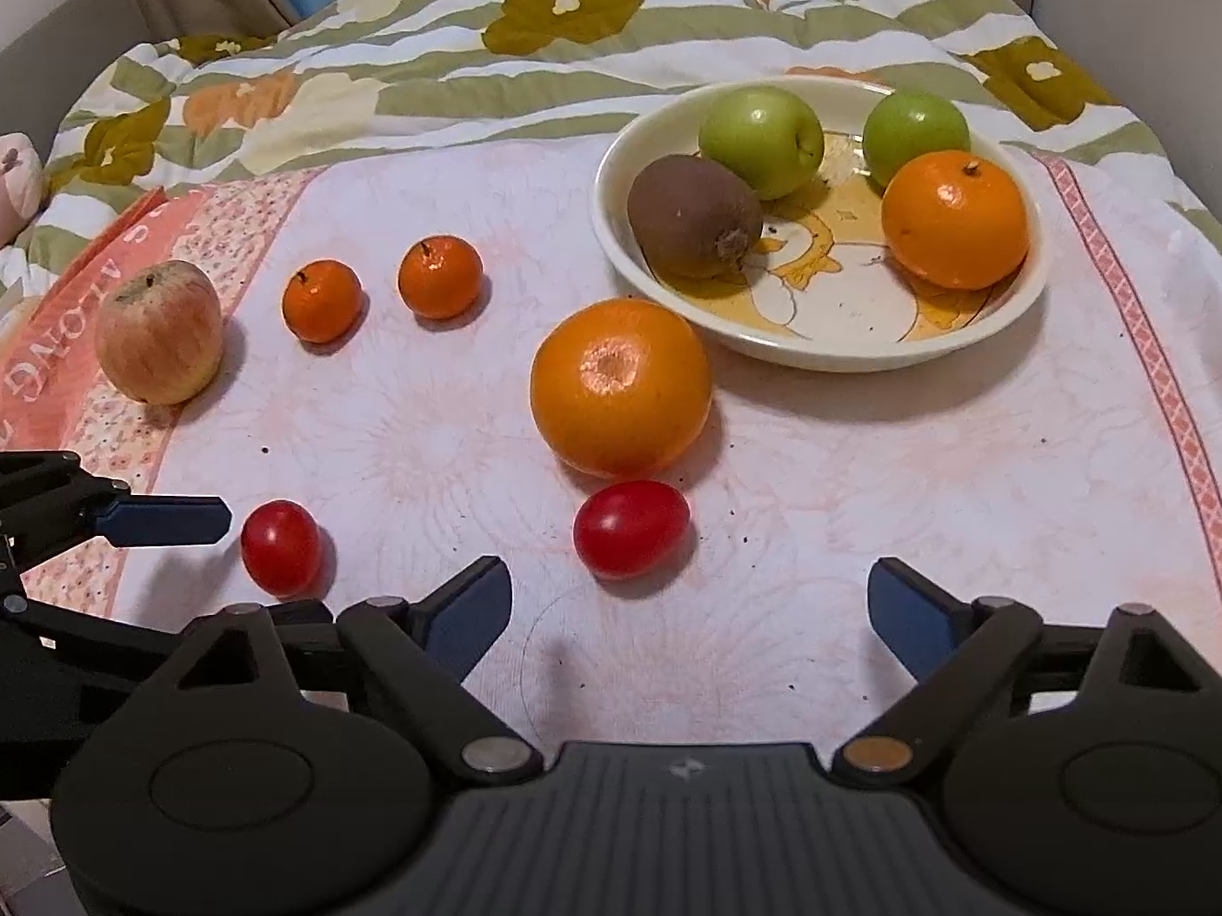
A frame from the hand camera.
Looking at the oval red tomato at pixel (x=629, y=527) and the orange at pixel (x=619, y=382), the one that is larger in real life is the orange.
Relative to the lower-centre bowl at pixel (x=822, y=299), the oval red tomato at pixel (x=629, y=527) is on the left in the image.
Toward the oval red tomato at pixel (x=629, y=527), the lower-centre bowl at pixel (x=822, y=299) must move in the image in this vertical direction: down.
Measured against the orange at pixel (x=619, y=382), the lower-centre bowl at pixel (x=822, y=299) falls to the right in the image.
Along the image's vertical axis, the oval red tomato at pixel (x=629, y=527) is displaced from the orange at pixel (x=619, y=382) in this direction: down.
